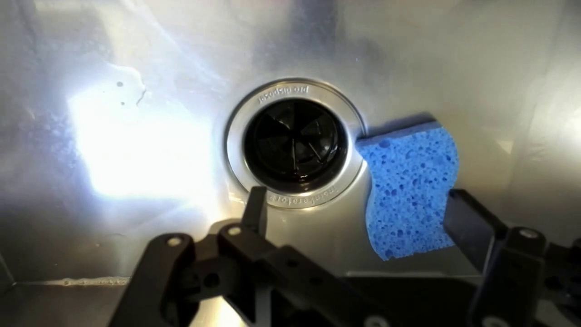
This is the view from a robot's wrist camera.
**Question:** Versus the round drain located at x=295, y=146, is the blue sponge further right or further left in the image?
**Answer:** right

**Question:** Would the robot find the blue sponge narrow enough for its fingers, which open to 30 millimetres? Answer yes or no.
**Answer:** no

